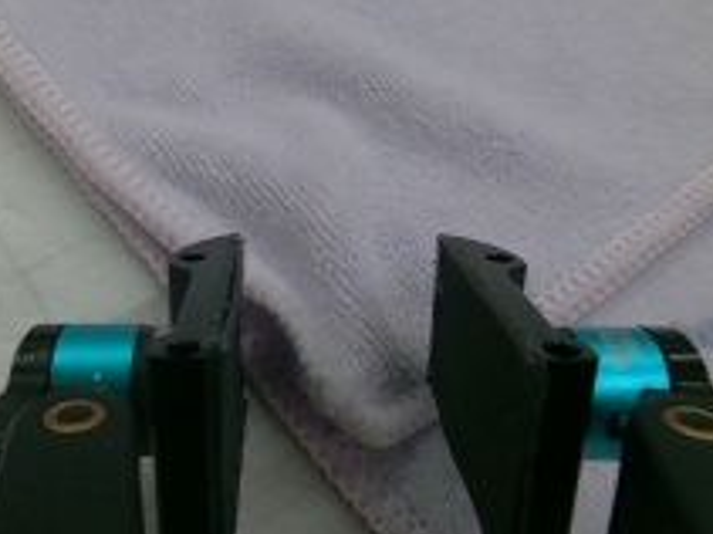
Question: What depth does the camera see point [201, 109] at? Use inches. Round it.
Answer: Somewhere near 5 in.

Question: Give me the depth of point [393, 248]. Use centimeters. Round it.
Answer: Depth: 11 cm.

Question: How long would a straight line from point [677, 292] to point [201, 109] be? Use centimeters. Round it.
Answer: I get 8 cm.

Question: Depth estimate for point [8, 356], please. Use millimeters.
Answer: About 101 mm from the camera.

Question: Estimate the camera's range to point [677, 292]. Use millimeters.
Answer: I'd say 127 mm.

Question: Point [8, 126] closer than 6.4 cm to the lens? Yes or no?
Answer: no

